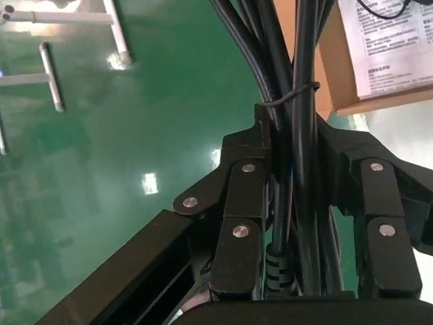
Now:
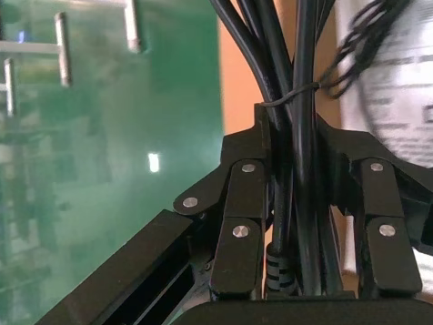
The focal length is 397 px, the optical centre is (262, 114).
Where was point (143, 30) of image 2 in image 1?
[131, 43]
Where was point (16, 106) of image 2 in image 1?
[8, 144]
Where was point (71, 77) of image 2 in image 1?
[63, 102]
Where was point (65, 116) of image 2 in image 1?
[64, 139]
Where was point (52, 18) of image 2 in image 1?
[34, 51]
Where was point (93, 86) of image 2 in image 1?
[88, 106]
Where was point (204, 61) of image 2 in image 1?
[194, 60]
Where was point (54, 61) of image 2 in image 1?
[44, 89]
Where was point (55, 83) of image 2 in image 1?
[47, 111]
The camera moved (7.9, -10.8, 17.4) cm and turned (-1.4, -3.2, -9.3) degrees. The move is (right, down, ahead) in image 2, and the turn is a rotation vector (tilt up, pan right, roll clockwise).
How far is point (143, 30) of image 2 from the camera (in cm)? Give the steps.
Same point in image 1: (131, 43)
Lens distortion: small
Corrected for the turn = (131, 43) rotated by (1.4, 3.2, 9.3) degrees = (168, 16)
Shift in x = 168 − 143 = 25 px
Pixels from centre = 168 − 262 = -94 px
Depth = (focal length × move right − pixels from centre × move ahead) / shift = (397 × 7.9 − (-94) × 17.4) / 25 = (3136.3 − (-1635.6)) / 25 = 4771.9 / 25 = 190.9 cm
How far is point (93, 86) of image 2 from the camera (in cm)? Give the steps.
Same point in image 1: (88, 106)
Lens distortion: small
Corrected for the turn = (88, 106) rotated by (1.4, 3.2, 9.3) degrees = (118, 71)
Shift in x = 118 − 93 = 25 px
Pixels from centre = 118 − 262 = -144 px
Depth = (focal length × move right − pixels from centre × move ahead) / shift = (397 × 7.9 − (-144) × 17.4) / 25 = (3136.3 − (-2505.6)) / 25 = 5641.9 / 25 = 225.7 cm
